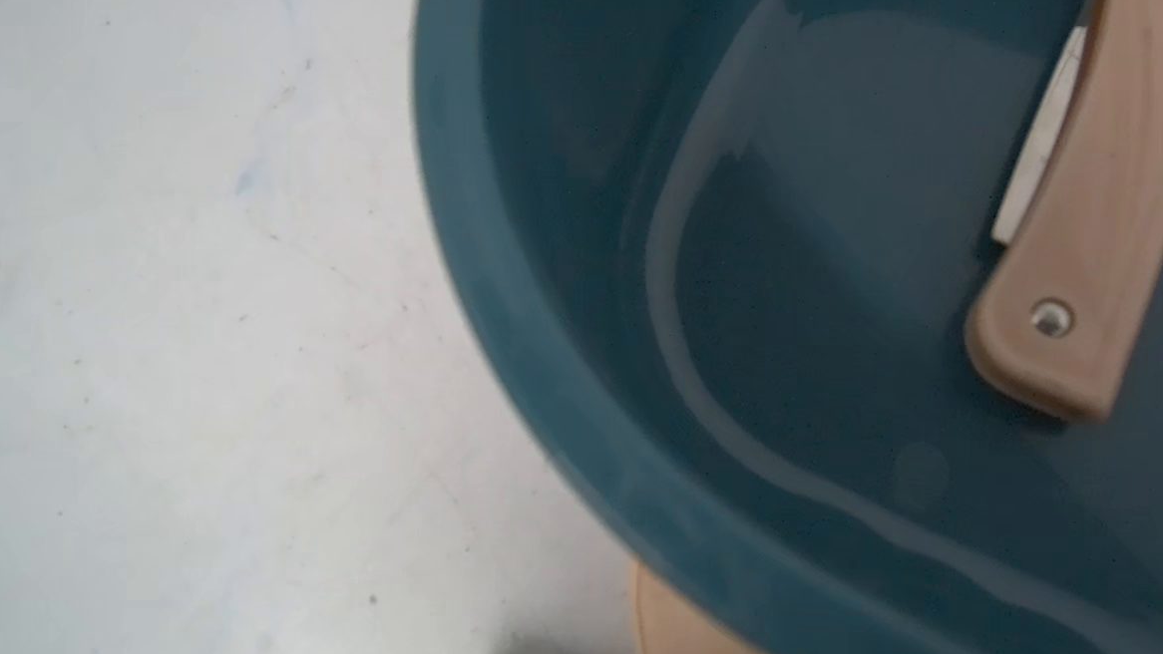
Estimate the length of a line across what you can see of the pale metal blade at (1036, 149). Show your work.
Real span ≈ 4.0 cm
Edge pixels: (1000, 243), (1084, 27)
Span in the image = √((1084 - 1000)² + (243 - 27)²) = 232 px
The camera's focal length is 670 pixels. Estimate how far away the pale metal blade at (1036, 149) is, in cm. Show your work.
Distance from the camera = focal length · real span / span in the image = 670 · 4.0 / 232 = 11.6 cm
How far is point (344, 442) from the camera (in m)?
0.112
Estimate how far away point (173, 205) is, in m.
0.126
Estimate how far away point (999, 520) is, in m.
0.099
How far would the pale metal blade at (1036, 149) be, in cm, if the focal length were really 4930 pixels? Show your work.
Distance from the camera = focal length · real span / span in the image = 4930 · 4.0 / 232 = 85.0 cm
